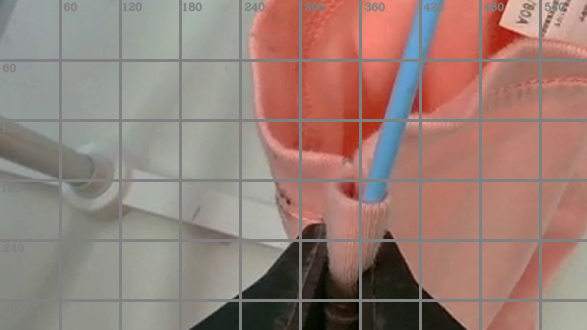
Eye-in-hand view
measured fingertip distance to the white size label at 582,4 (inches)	4.0
